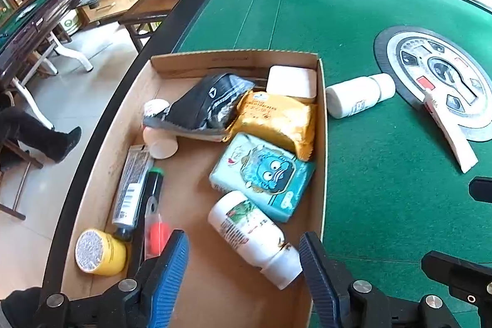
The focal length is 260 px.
Is there a teal pack in this image? Answer yes or no.
yes

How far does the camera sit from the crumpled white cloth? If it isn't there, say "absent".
absent

Where in the image can you see a yellow tin? If it isn't there, say "absent".
[99, 252]

Point to the black bag. If it isn't there, say "absent".
[209, 104]

